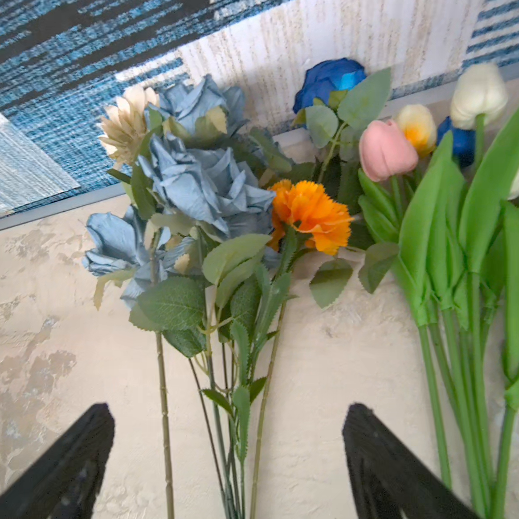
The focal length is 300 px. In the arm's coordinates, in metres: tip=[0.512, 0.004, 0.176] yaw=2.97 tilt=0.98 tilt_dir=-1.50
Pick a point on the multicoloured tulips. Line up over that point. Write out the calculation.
Multicoloured tulips: at (471, 230)
Going straight down, the gripper lands at: (297, 425)
Error right in the image: about 0.132 m
Error up in the image: about 0.110 m
Image right, in the arm's axes = (cos(yaw), sin(yaw)) = (cos(2.97), sin(2.97)) = (-0.985, 0.171)
Image up, in the arm's axes = (-sin(yaw), cos(yaw)) = (-0.171, -0.985)
Move = error right * image right + error up * image up = 0.132 * (-0.985, 0.171) + 0.110 * (-0.171, -0.985) = (-0.149, -0.086) m
Goal = tip + move = (0.512, 0.004) + (-0.149, -0.086) = (0.363, -0.082) m
Distance to move = sqrt((-0.149)^2 + (-0.086)^2) = 0.172 m
Already lined up (within 0.02 m)? 0.172 >= 0.02, so no
